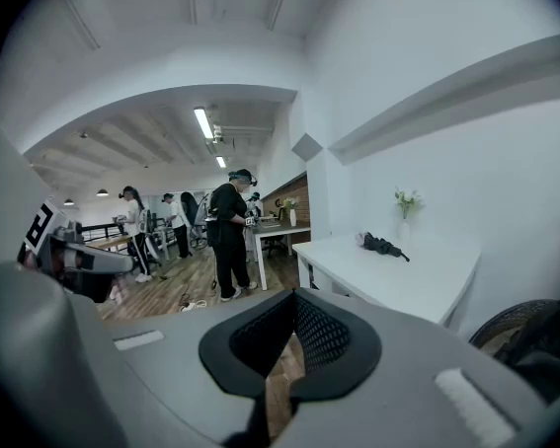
Compute the norm of the vector from the point at (238, 227) to the point at (282, 110). Answer in feet. Round it.
About 8 ft
Looking at this photo, what's the depth of the point at (163, 149) in feet? Round it.
About 14 ft
dist the point at (284, 185) to the point at (264, 89) in feet? Round it.
About 6 ft
